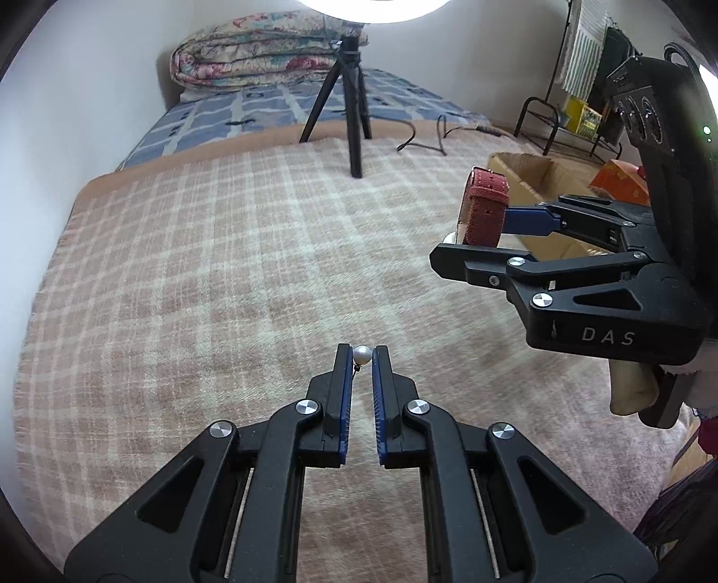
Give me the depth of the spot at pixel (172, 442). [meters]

Approximately 0.130 m.

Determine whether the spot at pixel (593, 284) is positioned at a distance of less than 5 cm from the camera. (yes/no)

No

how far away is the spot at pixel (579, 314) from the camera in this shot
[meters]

I'd estimate 0.068 m.

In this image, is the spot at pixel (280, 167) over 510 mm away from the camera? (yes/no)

No

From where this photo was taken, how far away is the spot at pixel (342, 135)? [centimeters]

The camera is 42.5 cm from the spot at pixel (342, 135).

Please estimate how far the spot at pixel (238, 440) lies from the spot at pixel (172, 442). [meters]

Around 0.132 m, point to point.

